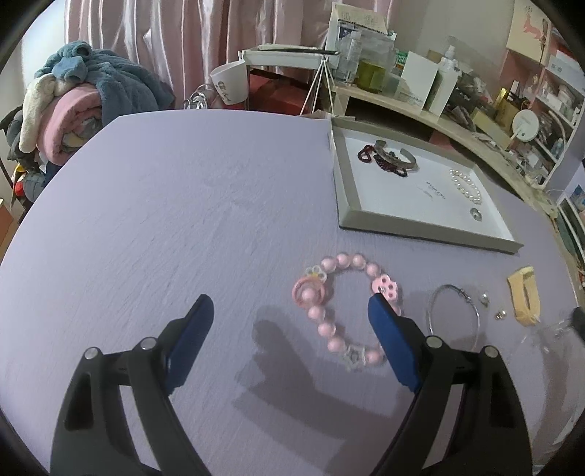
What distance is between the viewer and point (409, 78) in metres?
0.514

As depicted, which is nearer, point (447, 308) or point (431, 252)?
point (447, 308)

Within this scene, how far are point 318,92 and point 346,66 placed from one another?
127 millimetres

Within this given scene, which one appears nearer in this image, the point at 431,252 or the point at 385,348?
the point at 385,348

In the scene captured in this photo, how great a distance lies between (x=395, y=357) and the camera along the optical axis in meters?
0.076

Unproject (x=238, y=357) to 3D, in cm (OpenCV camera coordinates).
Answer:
(-3.4, 7.6, 12.8)

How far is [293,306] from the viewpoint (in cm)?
15.3

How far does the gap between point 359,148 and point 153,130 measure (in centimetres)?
32.1

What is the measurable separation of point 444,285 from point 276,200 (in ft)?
0.594

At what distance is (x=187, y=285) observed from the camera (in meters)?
0.152

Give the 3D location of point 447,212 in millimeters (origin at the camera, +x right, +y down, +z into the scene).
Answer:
(200, -35, 237)

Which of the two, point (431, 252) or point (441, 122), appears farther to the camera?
point (441, 122)

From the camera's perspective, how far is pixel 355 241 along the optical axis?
0.192 metres

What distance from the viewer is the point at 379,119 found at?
62.0 centimetres

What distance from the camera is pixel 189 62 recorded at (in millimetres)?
662

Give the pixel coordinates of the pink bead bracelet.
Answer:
(341, 308)

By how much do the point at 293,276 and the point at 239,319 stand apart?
2.02 inches

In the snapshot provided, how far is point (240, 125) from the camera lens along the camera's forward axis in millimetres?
298
